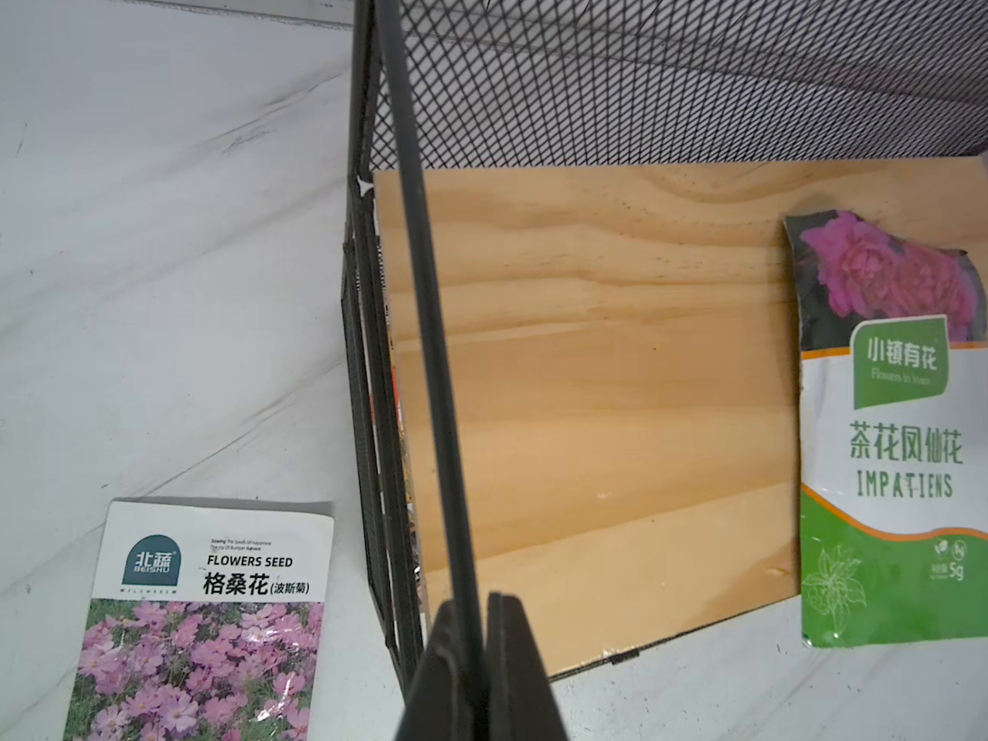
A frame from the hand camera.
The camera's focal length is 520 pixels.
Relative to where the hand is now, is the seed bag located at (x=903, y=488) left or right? Right.
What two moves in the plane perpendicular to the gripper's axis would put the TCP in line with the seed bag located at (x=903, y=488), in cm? Right by 16.2 centimetres, down by 4.7 centimetres.
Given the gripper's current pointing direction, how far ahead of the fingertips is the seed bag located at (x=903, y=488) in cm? 7.8 centimetres.
